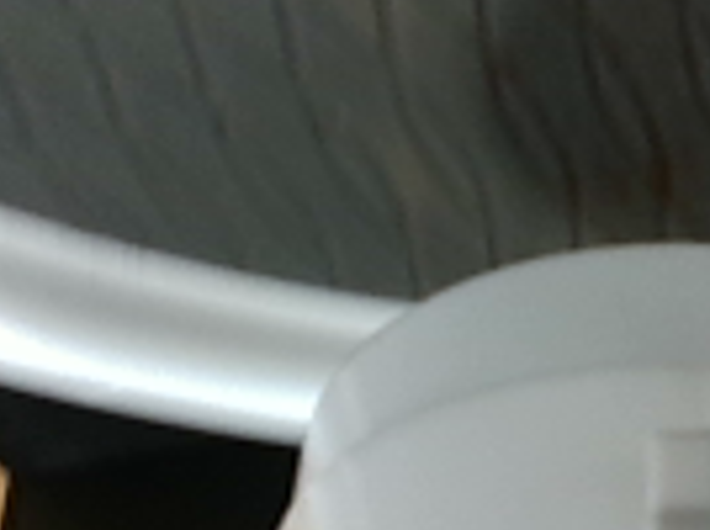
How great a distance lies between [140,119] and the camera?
0.173 meters

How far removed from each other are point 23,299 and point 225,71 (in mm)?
40

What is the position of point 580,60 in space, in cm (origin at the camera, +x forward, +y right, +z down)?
(16.1, 2.2, -2.0)

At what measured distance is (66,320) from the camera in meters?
0.190

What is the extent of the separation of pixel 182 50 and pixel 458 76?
2.7cm

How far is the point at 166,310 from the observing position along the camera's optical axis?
19.4 centimetres

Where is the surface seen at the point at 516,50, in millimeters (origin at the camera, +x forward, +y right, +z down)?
(161, 16, -21)

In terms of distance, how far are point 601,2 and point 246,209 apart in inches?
1.98

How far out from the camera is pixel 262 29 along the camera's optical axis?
16.1 centimetres

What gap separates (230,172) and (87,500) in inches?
15.35

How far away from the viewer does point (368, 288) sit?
0.197 m

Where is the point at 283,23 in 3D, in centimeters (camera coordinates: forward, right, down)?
(16.0, -0.7, -2.3)

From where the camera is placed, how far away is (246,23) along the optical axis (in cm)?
16.1

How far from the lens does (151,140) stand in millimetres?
176

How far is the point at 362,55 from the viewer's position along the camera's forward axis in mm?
163

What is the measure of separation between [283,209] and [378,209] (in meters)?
0.011

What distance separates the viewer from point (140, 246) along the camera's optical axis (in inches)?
7.52
